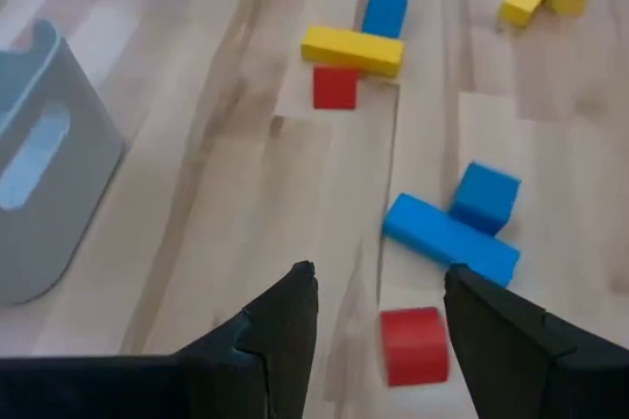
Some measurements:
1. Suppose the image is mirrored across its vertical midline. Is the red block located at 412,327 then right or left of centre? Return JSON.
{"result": "left"}
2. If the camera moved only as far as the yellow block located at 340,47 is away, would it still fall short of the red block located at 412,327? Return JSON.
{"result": "no"}
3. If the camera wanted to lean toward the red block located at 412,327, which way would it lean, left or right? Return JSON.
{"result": "right"}
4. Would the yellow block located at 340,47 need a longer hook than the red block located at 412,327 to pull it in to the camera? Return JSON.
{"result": "yes"}
